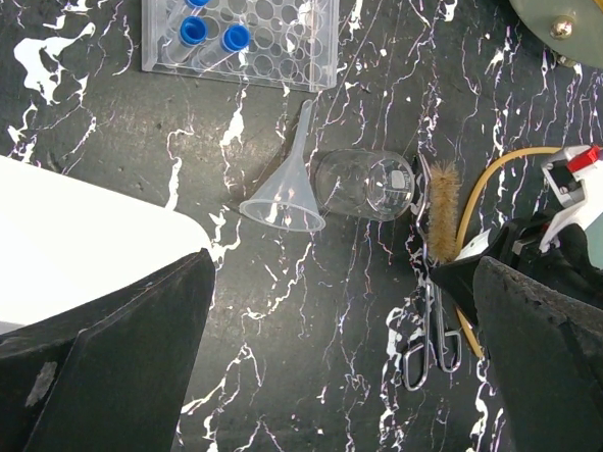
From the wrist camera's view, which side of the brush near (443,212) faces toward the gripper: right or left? left
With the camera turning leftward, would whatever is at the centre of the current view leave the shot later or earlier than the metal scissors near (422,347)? later
